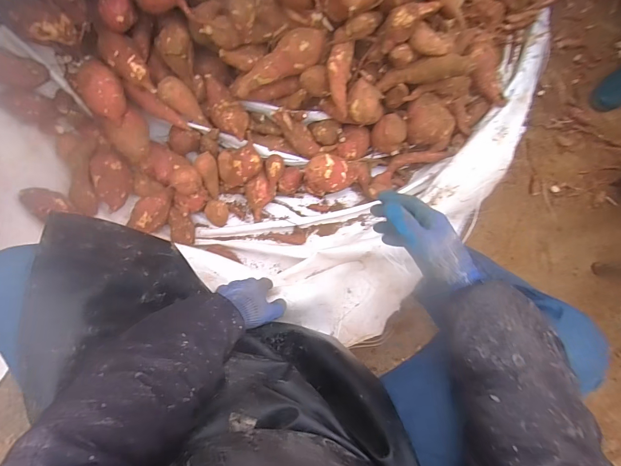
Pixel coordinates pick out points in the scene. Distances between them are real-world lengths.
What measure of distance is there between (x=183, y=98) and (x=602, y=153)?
115.4 centimetres

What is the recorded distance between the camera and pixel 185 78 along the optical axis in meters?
0.71

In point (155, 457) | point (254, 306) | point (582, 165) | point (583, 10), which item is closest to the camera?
point (155, 457)

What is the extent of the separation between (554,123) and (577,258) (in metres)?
0.40

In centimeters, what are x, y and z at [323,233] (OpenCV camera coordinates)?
(3.3, 0.1, 86.7)

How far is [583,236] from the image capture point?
93.8 centimetres

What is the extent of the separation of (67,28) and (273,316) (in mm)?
648

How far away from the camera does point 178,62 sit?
69.3 centimetres

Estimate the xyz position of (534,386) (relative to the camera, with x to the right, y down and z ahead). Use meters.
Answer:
(0.217, 0.148, 0.322)

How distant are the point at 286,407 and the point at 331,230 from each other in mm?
525

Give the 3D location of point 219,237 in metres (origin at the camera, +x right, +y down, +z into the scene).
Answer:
(-0.237, 0.012, 0.863)

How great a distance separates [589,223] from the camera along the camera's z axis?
36.79 inches

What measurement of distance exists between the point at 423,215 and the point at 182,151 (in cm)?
63.0

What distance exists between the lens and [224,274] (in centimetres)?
72.7

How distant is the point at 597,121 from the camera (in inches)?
39.48

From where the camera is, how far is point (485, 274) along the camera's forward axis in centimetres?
57.1

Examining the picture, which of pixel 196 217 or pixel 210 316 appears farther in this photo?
pixel 196 217

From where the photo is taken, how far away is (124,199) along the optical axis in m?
0.81

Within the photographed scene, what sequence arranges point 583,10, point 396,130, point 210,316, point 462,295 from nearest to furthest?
1. point 462,295
2. point 210,316
3. point 396,130
4. point 583,10

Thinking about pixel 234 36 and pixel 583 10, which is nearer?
pixel 234 36

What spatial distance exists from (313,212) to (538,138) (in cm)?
70.5

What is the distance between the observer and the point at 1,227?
626 millimetres

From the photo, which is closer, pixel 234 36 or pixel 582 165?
pixel 234 36
